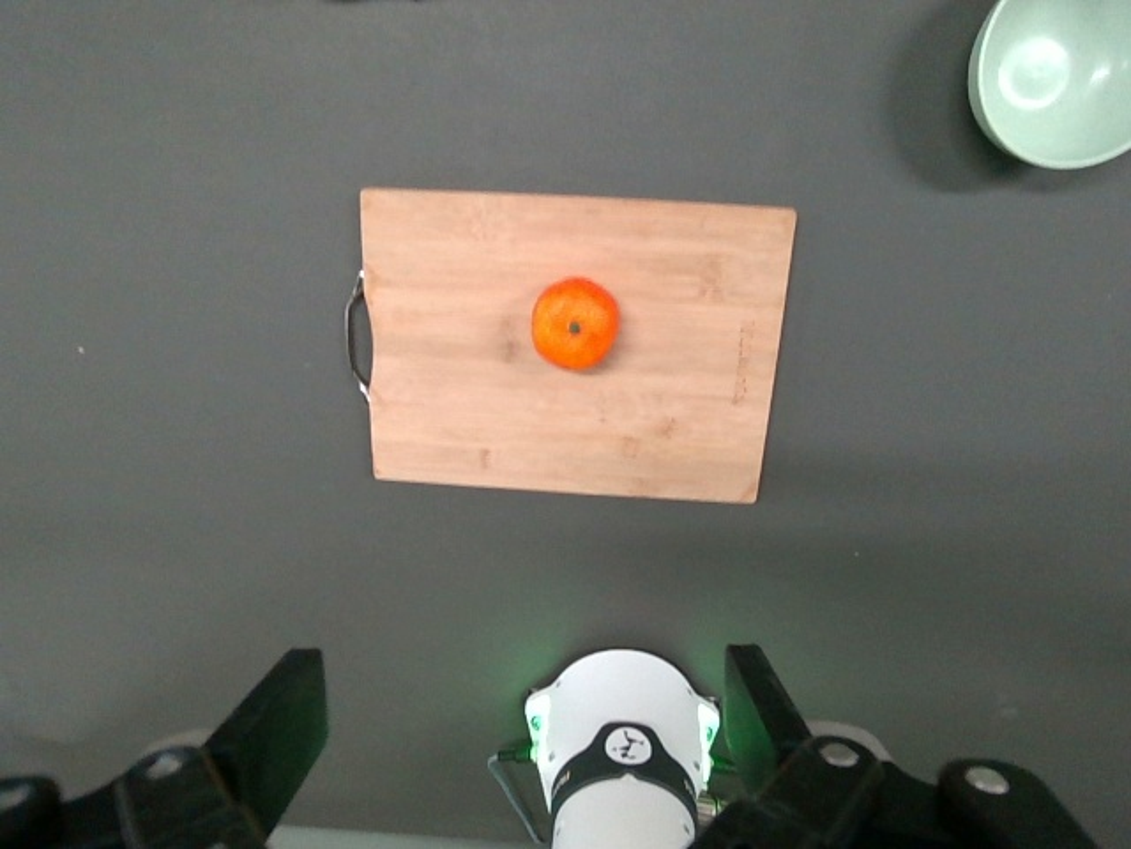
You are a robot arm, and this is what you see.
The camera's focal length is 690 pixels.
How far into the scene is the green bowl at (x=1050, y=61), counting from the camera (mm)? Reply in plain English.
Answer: The estimated depth of the green bowl at (x=1050, y=61) from the camera is 467 mm.
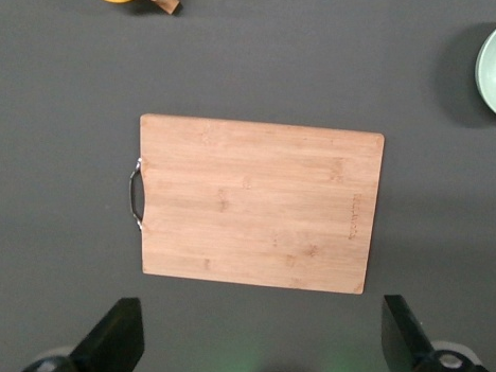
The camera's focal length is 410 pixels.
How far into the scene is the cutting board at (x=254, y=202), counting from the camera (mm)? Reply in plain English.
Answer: The estimated depth of the cutting board at (x=254, y=202) from the camera is 576 mm.
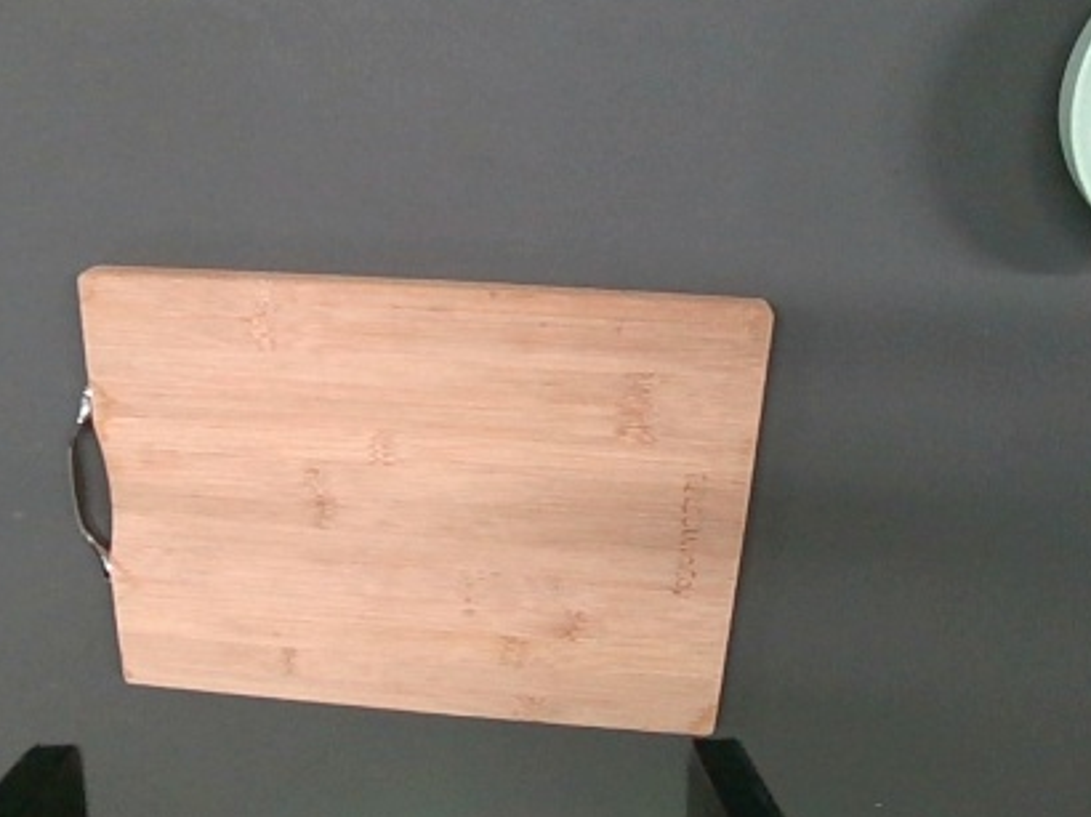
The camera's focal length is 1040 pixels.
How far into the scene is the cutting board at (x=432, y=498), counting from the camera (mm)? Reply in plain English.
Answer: The estimated depth of the cutting board at (x=432, y=498) from the camera is 519 mm.
